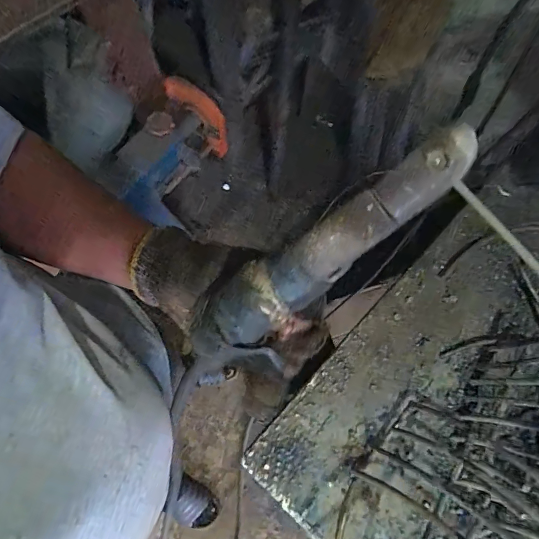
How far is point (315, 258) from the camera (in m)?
0.183
